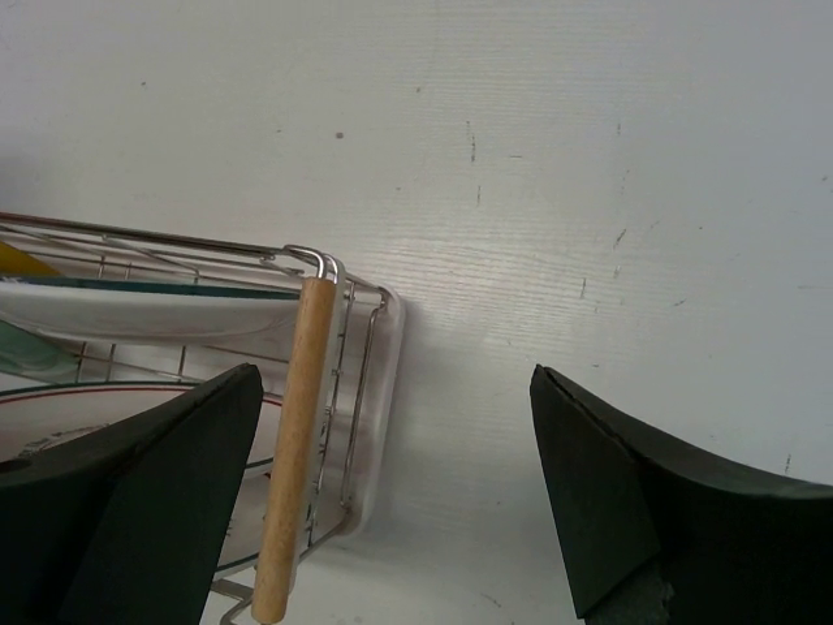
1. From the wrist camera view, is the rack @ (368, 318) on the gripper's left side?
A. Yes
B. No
A
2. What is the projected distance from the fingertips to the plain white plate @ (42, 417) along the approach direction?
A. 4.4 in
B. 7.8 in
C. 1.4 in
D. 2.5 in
D
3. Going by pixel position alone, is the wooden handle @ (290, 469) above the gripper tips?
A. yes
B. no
B
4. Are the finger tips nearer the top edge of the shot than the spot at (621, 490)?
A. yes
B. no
A
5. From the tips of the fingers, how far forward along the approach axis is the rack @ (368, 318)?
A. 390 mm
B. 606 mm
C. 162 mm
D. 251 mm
C
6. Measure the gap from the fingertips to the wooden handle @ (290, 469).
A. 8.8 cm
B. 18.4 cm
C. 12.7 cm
A
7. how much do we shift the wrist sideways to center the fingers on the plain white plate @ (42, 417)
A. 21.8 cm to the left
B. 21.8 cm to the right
A
